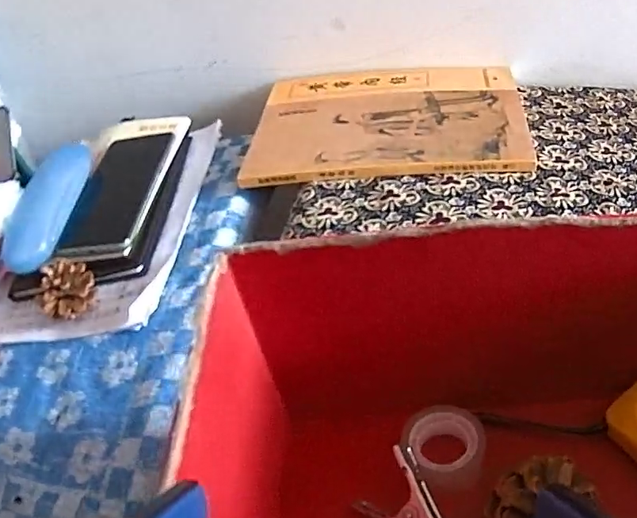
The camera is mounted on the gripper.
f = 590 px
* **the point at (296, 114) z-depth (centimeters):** 55.0
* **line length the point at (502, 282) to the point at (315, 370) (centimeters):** 10.0
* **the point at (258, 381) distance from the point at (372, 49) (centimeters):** 41.6
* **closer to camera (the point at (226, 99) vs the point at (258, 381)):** point at (258, 381)
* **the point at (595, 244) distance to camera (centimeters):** 22.2
